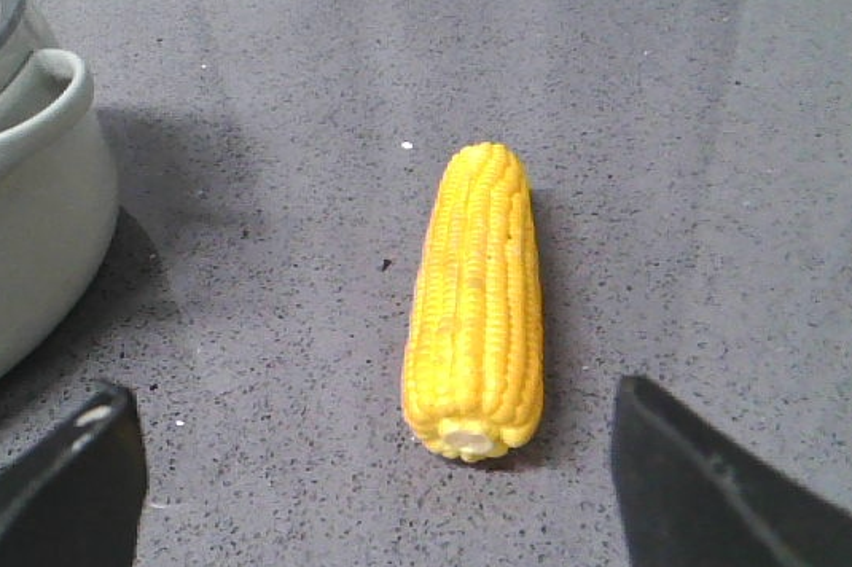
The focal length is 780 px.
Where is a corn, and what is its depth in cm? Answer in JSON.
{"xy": [473, 349], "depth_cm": 27.5}
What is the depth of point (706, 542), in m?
0.079
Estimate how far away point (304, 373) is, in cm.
33.5
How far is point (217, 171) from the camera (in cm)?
45.4
